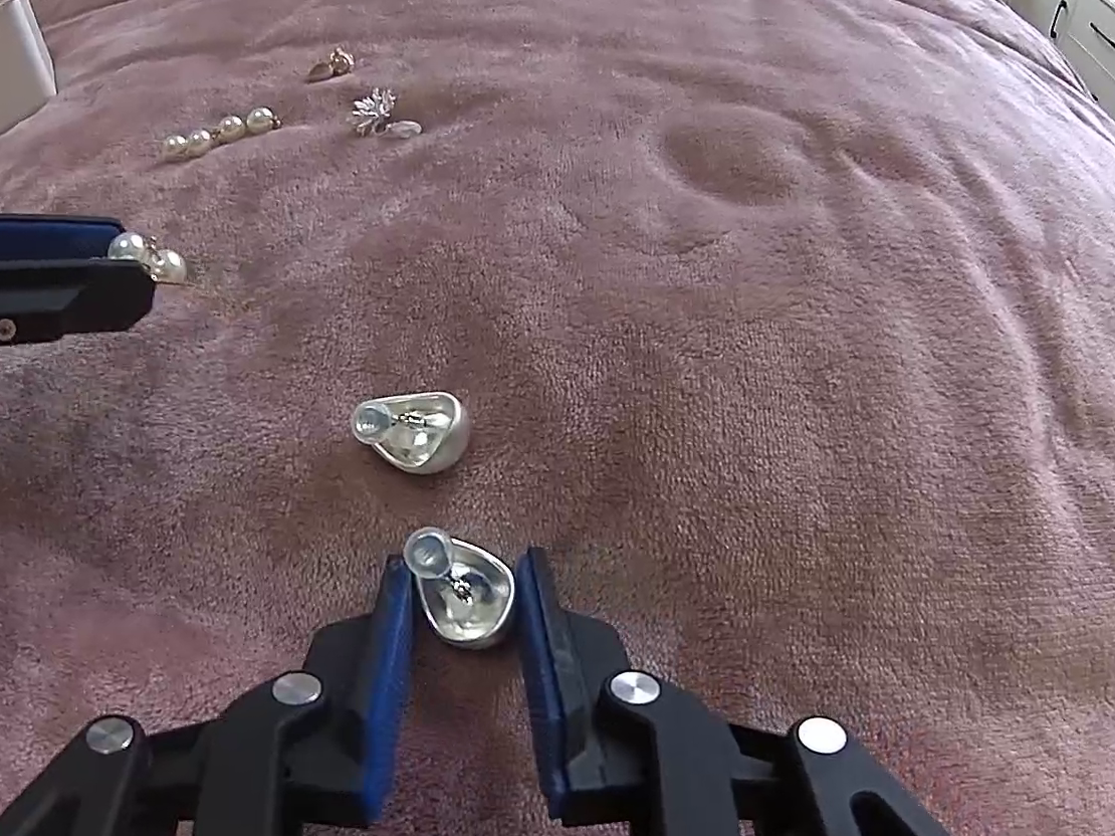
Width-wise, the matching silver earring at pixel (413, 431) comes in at 2.4 cm.
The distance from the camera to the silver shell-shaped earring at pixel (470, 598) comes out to 11.4 cm.
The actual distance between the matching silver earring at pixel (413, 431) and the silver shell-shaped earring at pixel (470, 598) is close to 3.8 cm.
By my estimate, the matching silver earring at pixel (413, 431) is 13.2 cm from the camera.
